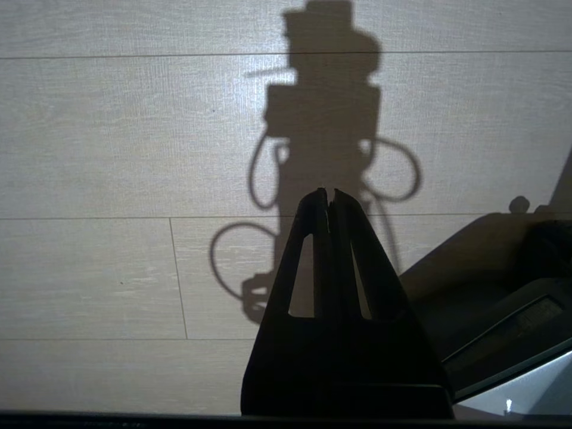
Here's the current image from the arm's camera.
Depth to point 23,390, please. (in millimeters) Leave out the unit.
632
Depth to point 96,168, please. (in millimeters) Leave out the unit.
492
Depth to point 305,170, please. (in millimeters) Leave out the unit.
487
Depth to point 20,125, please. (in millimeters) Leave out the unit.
476
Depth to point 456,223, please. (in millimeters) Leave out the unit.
508
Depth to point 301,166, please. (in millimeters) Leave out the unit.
486
